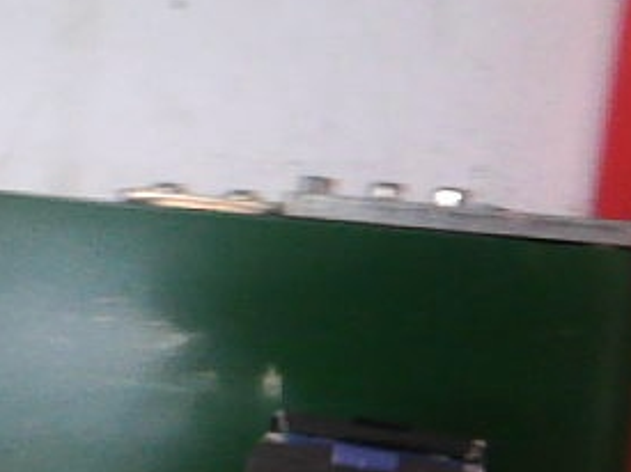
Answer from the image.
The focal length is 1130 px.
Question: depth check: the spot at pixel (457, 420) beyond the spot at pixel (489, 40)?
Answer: no

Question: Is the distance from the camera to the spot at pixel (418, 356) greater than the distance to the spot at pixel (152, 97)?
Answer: no

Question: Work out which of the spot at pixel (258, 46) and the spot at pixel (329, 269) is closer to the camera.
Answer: the spot at pixel (329, 269)

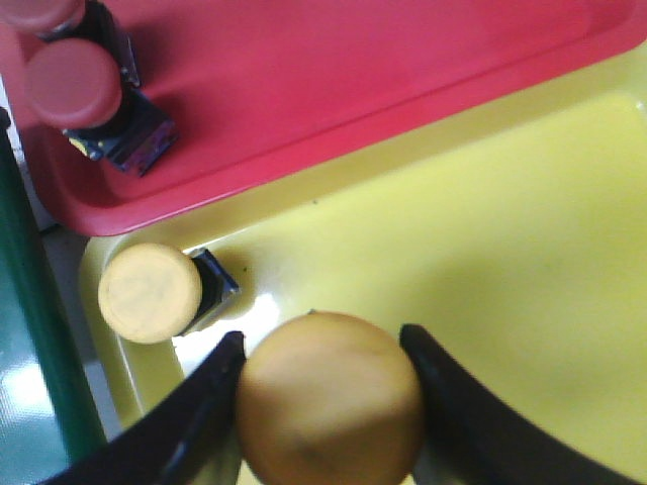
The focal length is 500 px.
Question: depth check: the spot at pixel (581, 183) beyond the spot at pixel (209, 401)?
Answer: yes

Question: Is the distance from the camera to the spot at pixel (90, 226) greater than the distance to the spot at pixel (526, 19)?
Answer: no

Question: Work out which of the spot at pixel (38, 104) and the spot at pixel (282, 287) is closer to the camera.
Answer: the spot at pixel (38, 104)

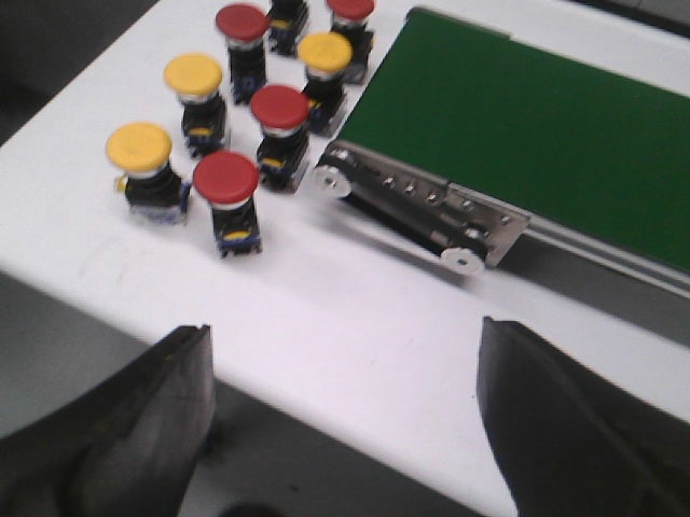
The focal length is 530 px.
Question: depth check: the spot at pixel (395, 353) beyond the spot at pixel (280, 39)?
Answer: no

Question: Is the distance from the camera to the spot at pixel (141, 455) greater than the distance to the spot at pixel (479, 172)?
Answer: no

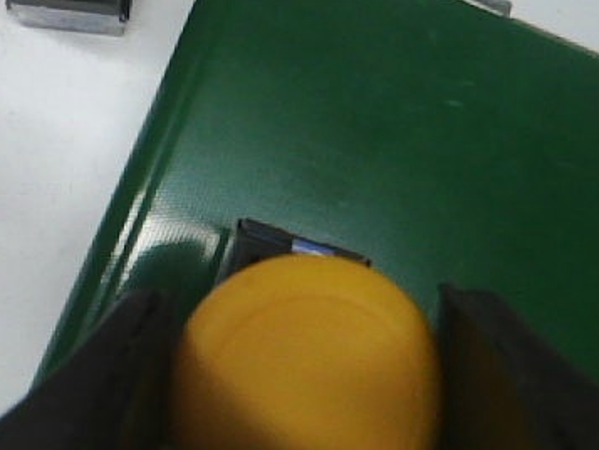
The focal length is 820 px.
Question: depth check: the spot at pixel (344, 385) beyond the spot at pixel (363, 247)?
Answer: no

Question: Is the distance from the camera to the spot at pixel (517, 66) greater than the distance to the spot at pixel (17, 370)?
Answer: no

